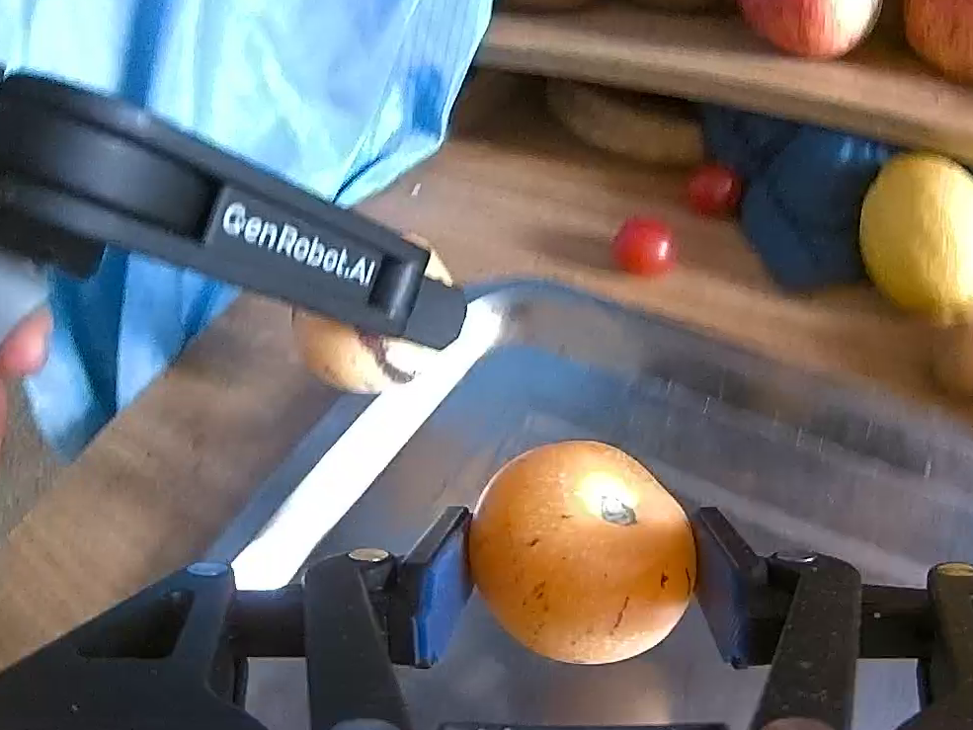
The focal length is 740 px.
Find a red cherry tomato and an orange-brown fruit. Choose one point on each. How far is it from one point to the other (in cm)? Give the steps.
Red cherry tomato: at (642, 249), depth ≈ 29.3 cm
Orange-brown fruit: at (582, 547), depth ≈ 12.0 cm
Gap in the image plane ≈ 7.6 cm
Depth gap = 29.3 - 12.0 = 17.3 cm
Straight-line distance = √(gap in the image plane² + depth gap²) = √(7.6² + 17.3²) = 18.9 cm
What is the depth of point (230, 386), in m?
0.28
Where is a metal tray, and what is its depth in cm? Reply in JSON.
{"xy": [872, 480], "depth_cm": 22.3}
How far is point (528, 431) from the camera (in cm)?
25.0
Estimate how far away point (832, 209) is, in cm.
28.8
